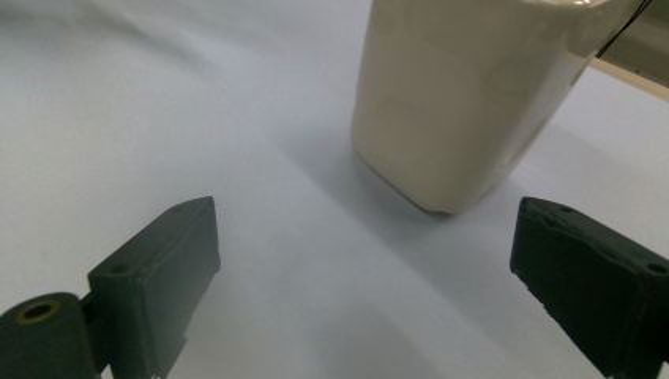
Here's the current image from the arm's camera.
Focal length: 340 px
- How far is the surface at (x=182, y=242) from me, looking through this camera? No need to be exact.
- ~7 cm
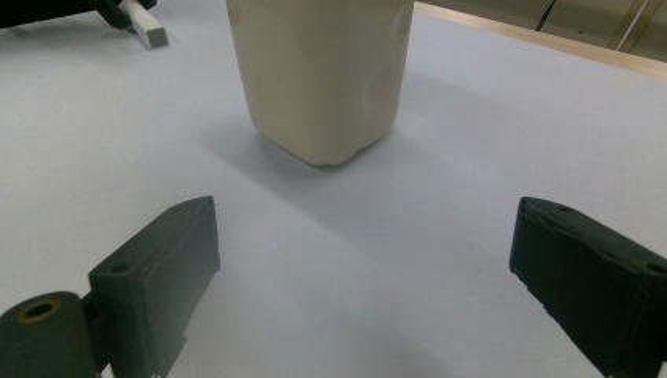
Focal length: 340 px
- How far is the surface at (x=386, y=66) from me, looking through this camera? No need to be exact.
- ~19 cm
